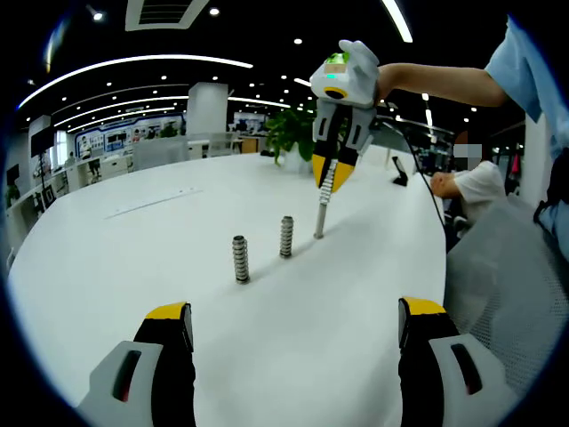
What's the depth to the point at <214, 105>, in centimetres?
around 433.4 cm

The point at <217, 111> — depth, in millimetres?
around 4461 mm

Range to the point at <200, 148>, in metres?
around 2.434 m

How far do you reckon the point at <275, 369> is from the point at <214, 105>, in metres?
around 5.747 m

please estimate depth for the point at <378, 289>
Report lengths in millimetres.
around 207 mm

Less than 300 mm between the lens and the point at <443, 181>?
nope

